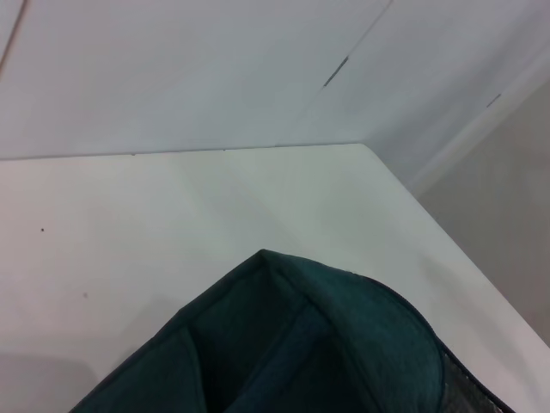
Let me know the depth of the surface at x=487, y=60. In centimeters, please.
91.4 centimeters

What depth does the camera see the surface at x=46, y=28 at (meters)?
0.326 meters

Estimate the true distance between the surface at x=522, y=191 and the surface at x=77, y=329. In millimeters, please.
1399 millimeters

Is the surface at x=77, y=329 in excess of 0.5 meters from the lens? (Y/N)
N

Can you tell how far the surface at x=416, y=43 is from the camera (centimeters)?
67.6 centimeters

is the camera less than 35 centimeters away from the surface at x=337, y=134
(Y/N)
N

